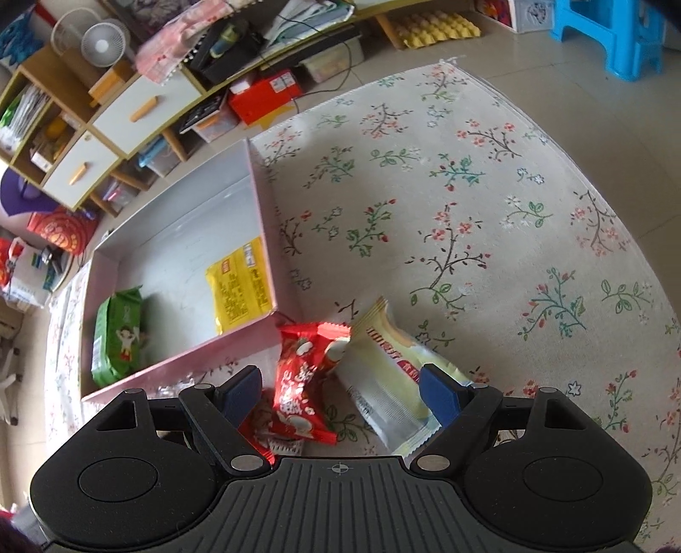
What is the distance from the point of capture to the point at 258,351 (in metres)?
0.229

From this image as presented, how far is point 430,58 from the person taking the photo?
0.774 m

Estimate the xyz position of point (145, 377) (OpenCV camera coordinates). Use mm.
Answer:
(-157, 68, 214)

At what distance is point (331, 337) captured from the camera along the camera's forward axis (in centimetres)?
18.3

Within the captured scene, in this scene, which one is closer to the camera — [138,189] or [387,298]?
[387,298]

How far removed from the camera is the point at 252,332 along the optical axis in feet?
0.649

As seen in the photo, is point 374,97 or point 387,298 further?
point 374,97

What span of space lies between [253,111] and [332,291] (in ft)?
3.094

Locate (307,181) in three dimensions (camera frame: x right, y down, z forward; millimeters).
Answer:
(-31, -103, 279)

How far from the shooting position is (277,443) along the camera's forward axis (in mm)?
185

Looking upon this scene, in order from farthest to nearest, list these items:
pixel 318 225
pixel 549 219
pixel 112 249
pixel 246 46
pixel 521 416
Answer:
pixel 246 46 > pixel 112 249 > pixel 318 225 > pixel 549 219 > pixel 521 416

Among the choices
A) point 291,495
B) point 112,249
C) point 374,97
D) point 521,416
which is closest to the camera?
point 291,495

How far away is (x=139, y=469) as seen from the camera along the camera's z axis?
0.154 feet

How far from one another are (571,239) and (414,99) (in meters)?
0.207

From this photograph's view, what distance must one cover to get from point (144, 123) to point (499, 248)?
1105mm

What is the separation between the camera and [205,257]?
0.287 metres

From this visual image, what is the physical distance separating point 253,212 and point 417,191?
5.96 inches

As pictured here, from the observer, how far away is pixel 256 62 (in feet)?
2.438

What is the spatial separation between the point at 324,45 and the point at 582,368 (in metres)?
1.028

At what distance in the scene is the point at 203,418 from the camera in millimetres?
73

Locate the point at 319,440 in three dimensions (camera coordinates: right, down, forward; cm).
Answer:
(-1.3, 9.0, 18.0)

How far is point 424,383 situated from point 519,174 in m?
0.185

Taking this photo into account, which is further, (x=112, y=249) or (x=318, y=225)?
(x=112, y=249)
